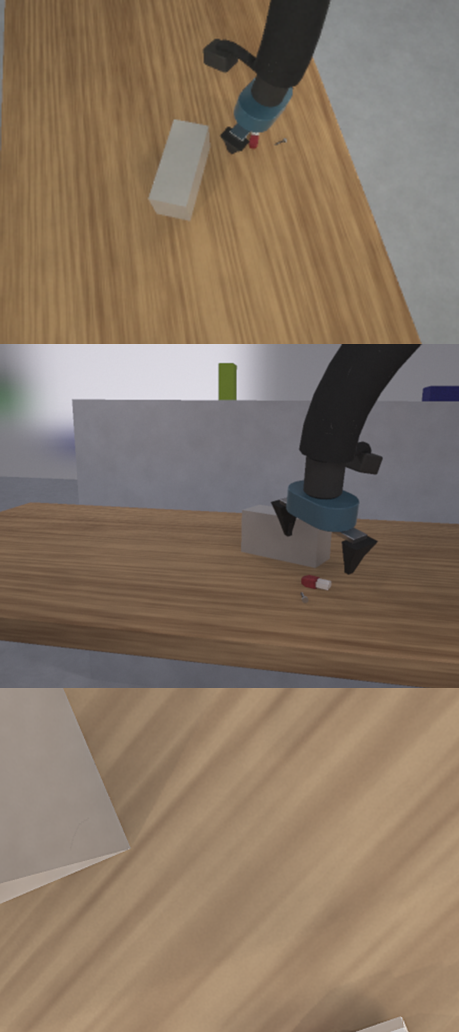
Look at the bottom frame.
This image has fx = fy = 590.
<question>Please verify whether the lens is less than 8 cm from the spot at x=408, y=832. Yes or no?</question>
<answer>no</answer>
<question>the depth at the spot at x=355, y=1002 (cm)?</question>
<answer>13.9</answer>
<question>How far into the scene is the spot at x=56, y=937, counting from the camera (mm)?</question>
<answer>151</answer>
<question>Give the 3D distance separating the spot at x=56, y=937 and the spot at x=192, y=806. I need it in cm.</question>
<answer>4.9</answer>
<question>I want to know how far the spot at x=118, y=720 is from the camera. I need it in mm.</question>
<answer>142</answer>
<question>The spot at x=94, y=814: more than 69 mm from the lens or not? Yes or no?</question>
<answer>yes</answer>
